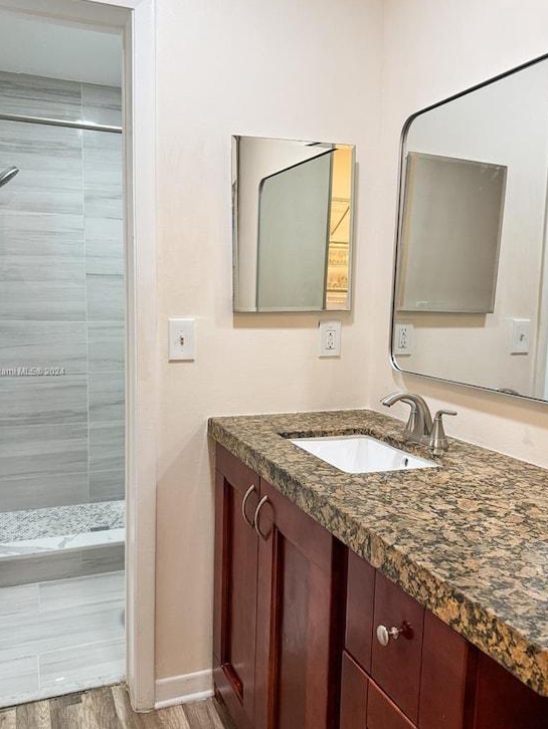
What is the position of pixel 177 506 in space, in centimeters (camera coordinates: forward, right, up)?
(183, -30, -43)

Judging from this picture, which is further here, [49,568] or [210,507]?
[49,568]

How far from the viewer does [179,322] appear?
1.75 m

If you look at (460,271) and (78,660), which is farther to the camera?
(78,660)

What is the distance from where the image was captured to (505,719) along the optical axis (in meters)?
0.78

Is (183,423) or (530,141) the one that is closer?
(530,141)

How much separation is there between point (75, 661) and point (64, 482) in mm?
1269

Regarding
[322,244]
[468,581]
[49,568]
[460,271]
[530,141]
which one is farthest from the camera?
[49,568]

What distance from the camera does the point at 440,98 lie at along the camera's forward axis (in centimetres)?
165

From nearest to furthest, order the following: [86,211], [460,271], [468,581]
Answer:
[468,581]
[460,271]
[86,211]

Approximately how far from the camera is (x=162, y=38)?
1663 mm

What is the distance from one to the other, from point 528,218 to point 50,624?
7.15ft

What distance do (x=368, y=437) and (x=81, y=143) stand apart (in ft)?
7.40

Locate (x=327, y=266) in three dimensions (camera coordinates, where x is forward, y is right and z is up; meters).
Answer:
(1.89, 0.17, 0.31)

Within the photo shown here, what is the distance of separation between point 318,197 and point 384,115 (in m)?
0.35

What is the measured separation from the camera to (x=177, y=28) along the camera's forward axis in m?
1.68

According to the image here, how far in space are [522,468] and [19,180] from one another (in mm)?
2681

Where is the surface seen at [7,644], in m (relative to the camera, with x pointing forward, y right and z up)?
(2.16, -0.98, -1.03)

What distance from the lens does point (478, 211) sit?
1.52m

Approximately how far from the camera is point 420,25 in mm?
1721

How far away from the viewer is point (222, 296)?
1802 millimetres

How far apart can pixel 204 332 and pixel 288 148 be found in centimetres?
60

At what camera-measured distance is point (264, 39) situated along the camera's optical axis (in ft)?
5.81
